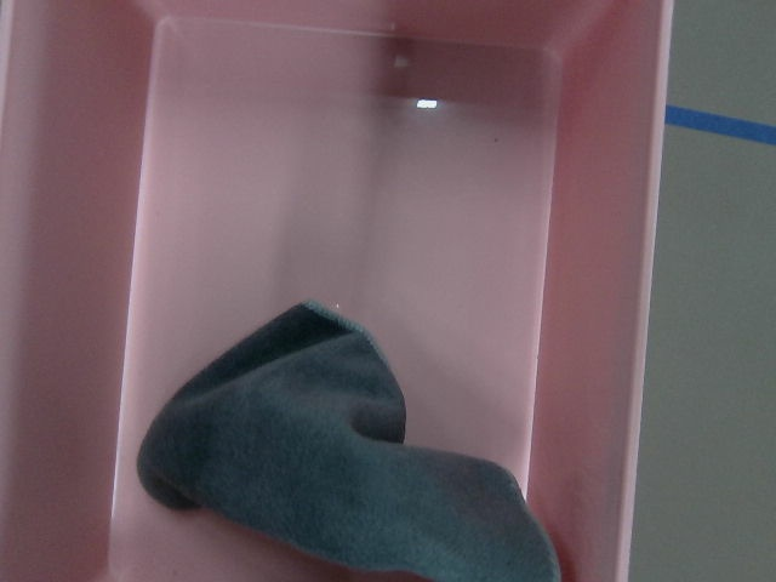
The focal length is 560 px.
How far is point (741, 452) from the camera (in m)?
0.31
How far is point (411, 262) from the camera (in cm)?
30.5
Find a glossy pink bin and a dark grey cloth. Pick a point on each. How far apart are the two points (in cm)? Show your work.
Glossy pink bin: at (216, 164), depth ≈ 30.4 cm
Dark grey cloth: at (281, 439), depth ≈ 24.6 cm
Offset in the image plane ≈ 14.2 cm
Depth offset = 30.4 - 24.6 = 5.8 cm
Straight-line distance = sqrt(offset in the image plane^2 + depth offset^2) = sqrt(14.2^2 + 5.8^2) = 15.3 cm
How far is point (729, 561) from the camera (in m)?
0.31
